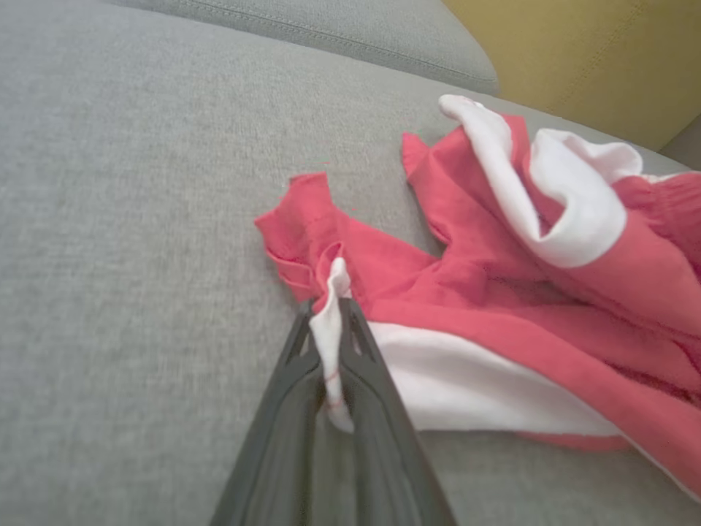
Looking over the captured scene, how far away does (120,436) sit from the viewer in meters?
0.079

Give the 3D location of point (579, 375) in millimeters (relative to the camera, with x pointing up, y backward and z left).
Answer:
(-30, -95, -61)

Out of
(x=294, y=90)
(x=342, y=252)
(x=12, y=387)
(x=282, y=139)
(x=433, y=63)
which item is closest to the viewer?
(x=12, y=387)

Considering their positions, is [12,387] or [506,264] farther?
[506,264]

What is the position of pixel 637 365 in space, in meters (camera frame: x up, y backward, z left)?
(-0.035, -0.123, -0.098)

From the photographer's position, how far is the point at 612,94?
0.527 meters

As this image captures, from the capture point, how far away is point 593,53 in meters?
0.500

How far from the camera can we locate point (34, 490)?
0.223 feet

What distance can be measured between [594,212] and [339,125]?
0.439 ft

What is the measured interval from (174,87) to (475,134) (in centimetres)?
14.2

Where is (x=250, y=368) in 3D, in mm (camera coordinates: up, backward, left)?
(-30, -100, 29)

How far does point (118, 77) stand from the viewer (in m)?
0.162

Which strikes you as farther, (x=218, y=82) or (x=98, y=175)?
(x=218, y=82)

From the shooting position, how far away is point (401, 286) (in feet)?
0.398

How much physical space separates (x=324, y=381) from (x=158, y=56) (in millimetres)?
200

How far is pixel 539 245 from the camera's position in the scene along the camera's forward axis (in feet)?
0.351

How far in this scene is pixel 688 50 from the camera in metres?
0.487

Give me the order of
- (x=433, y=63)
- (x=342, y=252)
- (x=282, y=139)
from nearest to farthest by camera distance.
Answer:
(x=342, y=252) < (x=282, y=139) < (x=433, y=63)

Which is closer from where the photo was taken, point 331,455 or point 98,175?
point 331,455

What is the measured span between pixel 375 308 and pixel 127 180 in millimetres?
100

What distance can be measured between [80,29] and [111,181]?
130 millimetres

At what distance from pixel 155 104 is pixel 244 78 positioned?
59 millimetres

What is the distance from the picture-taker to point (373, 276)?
0.123 metres
